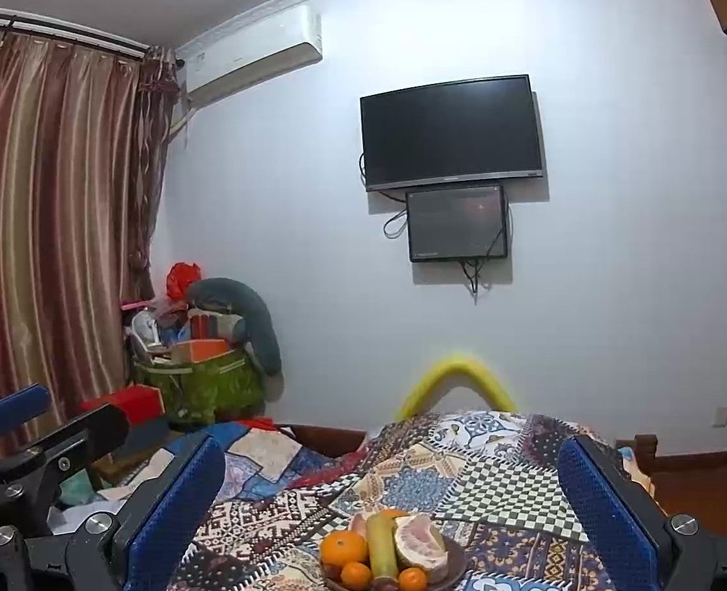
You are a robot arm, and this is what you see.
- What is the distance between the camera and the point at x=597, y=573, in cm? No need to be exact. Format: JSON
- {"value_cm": 35}
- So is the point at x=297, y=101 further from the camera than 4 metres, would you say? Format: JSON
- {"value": false}
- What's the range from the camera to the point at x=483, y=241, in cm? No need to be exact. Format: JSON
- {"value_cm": 146}
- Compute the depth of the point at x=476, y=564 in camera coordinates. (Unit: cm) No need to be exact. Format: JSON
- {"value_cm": 42}
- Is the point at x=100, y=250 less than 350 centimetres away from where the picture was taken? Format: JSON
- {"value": true}
